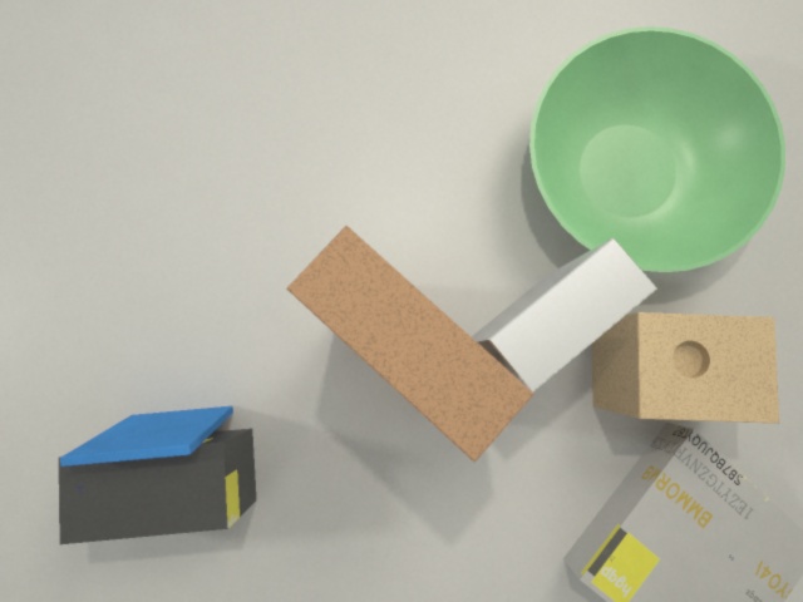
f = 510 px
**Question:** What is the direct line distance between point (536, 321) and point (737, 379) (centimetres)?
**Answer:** 13 cm

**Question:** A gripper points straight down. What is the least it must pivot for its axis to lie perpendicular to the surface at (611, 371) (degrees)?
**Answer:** 90°

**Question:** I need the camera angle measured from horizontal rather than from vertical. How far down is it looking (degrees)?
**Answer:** 84°

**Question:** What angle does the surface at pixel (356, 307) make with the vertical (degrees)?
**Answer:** 90°

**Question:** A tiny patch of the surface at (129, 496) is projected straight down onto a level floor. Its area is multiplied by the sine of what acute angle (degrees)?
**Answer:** 90°

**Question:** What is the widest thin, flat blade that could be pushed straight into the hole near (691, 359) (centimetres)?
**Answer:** 2 cm

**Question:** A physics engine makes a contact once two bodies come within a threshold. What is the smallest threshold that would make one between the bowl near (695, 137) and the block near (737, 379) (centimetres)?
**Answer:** 3 cm

